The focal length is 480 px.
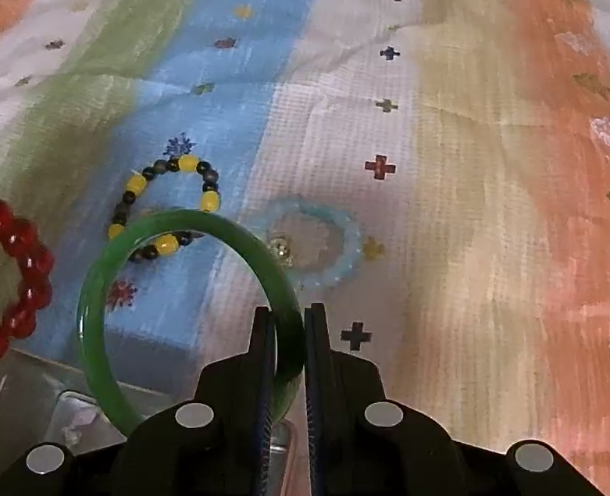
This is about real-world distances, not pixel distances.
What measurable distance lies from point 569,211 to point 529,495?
0.28 m

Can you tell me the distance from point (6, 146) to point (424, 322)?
33.9cm

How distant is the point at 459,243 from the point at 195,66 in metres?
0.25

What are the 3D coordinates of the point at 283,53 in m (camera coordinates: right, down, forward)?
(-0.017, -0.160, 0.374)

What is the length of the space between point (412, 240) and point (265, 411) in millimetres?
217

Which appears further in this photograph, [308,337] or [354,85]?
[354,85]

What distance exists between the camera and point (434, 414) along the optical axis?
23.5 centimetres

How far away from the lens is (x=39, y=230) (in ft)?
0.97

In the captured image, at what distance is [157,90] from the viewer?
0.36 m

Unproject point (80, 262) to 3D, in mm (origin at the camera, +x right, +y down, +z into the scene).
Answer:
(-143, 11, 285)

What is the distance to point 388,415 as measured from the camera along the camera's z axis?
80mm

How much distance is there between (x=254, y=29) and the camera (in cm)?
39.4

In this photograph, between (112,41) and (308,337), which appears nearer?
(308,337)

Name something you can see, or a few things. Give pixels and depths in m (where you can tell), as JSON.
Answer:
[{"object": "bed cover", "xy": [494, 90], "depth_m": 0.346}, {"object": "green jade bangle", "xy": [189, 316]}, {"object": "grey tray", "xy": [17, 410], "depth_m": 0.201}]

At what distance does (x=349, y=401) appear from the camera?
87mm

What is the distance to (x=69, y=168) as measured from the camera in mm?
323

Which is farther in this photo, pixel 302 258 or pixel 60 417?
pixel 302 258

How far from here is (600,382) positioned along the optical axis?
238mm
